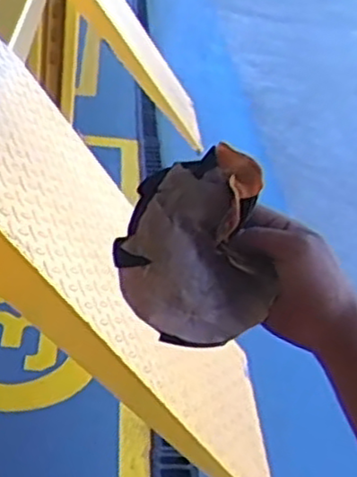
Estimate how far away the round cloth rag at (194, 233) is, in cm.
59.9
